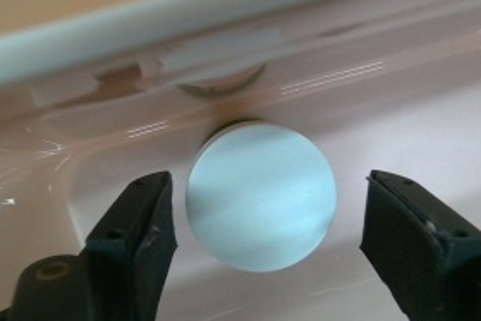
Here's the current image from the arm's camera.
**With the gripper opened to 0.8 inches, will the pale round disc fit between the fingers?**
No

